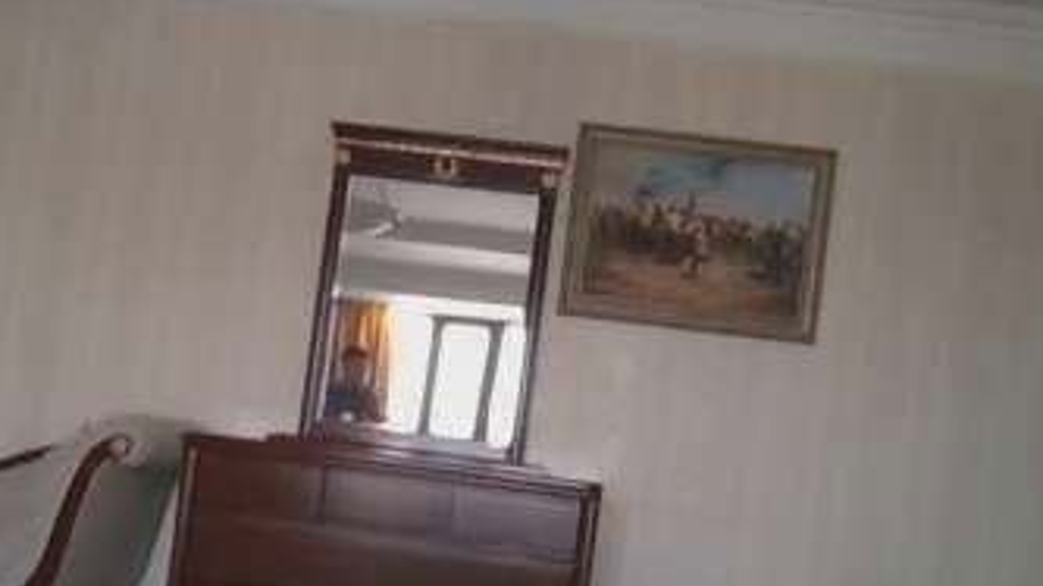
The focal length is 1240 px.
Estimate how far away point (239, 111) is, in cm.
374.6
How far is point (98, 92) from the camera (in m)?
3.768
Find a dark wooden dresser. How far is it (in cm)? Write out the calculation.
Position in the image: (471, 549)
Endpoints: (176, 526), (591, 561)
Size in pixels = sqrt((591 - 176)^2 + (561 - 526)^2) = 416 px
Actual size: about 109.6 cm
Distance = focal length * actual size / size in pixels = 1240 * 109.6 / 416 = 326.7 cm
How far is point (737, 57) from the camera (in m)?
3.682
